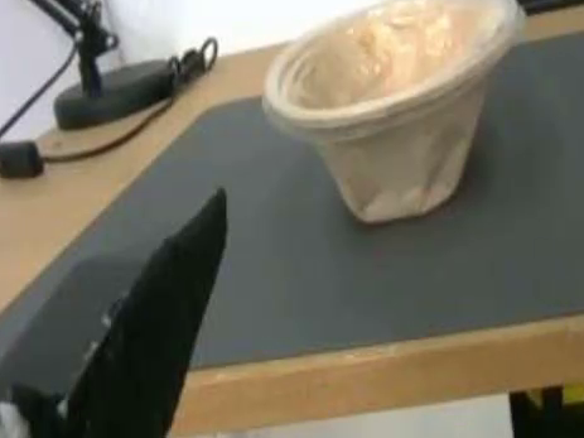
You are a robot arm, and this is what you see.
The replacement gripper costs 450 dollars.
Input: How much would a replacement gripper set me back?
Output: 450 dollars
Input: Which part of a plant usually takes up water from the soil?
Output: The roots
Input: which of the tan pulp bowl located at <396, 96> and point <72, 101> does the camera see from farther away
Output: Point <72, 101> sits farther back.
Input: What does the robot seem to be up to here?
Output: It may be reaching toward the container on the table, perhaps to pick it up.
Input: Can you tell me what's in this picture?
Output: A dark pointed gripper finger is near a pale tan container on a dark grey mat on a wooden table, with a black stand and cable in the background.
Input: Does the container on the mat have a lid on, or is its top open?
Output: Its top is open
